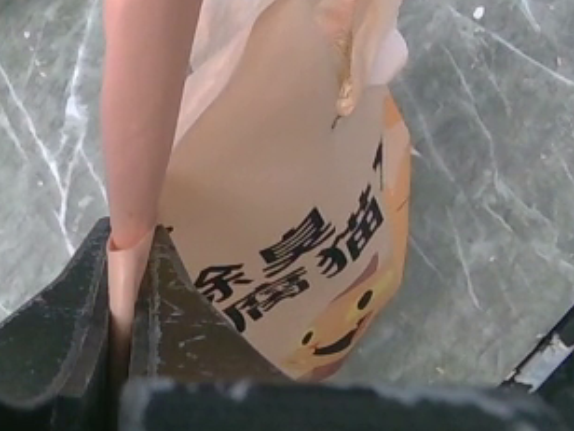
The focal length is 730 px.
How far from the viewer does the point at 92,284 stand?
4.09 inches

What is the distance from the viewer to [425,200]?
0.399m

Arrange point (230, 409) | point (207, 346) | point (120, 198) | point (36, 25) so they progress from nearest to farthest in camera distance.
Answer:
point (230, 409), point (207, 346), point (120, 198), point (36, 25)

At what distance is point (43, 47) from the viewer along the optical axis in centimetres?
42.0

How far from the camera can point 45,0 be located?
427 millimetres

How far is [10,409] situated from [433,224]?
0.367 m

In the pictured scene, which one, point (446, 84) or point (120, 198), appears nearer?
point (120, 198)

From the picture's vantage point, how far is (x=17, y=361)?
76 mm

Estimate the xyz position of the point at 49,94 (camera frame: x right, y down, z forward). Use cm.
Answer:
(-14.0, -7.1, 41.4)

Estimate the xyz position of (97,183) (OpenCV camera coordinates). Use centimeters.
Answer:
(-10.7, -1.8, 40.3)

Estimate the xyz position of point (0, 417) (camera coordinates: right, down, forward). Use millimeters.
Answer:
(-17, 12, 41)

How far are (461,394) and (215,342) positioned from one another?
5.3 cm

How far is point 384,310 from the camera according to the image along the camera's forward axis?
388mm

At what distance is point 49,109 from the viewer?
0.413 meters

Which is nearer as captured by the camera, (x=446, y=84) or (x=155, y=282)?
(x=155, y=282)

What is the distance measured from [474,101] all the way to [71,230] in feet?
0.757

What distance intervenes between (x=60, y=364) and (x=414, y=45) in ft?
1.210

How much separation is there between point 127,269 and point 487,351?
0.305 metres

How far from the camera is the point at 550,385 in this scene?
1.247 ft

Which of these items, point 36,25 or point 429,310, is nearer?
point 429,310

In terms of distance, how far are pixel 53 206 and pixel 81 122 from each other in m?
0.052

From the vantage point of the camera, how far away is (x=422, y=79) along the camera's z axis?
41.1 centimetres

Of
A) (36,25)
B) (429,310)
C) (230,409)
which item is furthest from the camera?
(36,25)
